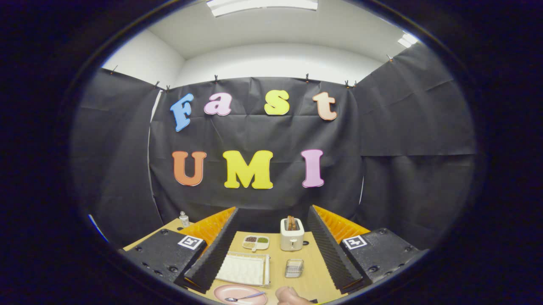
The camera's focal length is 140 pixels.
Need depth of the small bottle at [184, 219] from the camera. 60.0cm
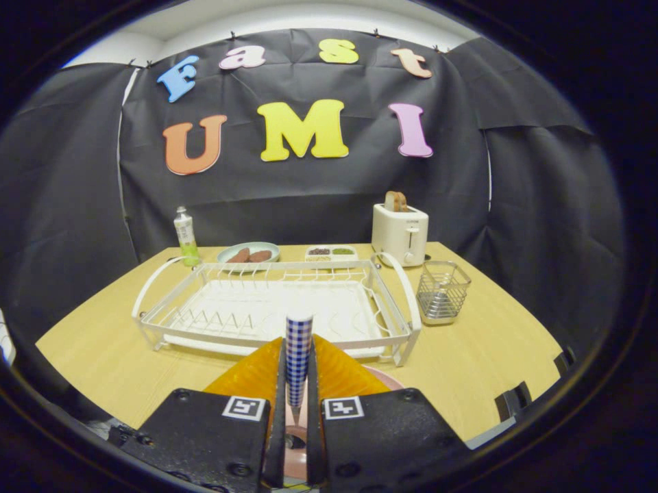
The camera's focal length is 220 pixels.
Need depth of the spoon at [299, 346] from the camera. 10.3cm
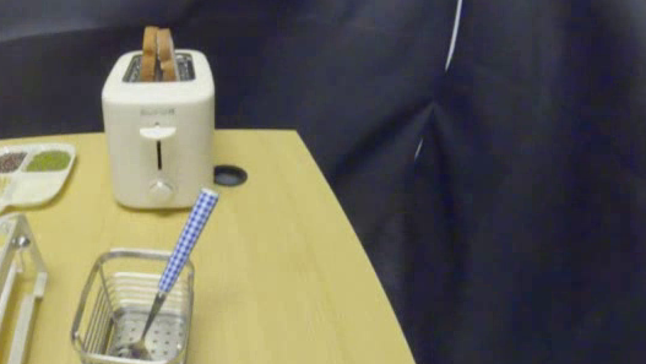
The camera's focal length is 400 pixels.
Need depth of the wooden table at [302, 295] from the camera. 37.2cm
